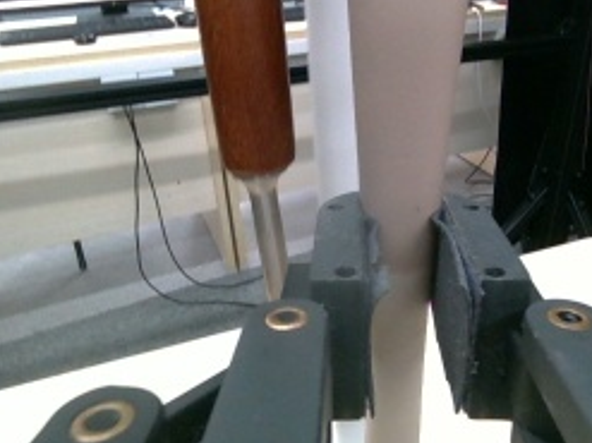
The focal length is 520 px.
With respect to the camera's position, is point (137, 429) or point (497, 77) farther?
point (497, 77)

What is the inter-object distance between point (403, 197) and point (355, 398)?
0.03 metres

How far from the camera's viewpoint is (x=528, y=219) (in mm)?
1465

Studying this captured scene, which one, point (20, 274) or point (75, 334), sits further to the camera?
point (20, 274)

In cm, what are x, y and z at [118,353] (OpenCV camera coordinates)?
(-47.5, 35.7, 148.0)

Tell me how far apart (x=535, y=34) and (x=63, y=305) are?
5.112ft

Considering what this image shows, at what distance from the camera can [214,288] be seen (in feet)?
5.53

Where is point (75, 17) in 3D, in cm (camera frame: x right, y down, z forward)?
(-64.0, -59.8, 157.2)

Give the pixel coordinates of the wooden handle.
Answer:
[238, 39]

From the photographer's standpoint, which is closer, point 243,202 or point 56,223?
point 56,223

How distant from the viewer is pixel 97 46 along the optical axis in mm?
1303

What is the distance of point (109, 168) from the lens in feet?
4.62

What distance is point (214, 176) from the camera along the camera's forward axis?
1535 mm

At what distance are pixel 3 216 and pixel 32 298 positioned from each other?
430 mm

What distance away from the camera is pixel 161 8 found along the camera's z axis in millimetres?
1622

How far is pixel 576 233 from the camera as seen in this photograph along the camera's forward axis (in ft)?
4.67

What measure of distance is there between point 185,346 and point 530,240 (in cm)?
130.7

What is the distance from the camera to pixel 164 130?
1.42 m
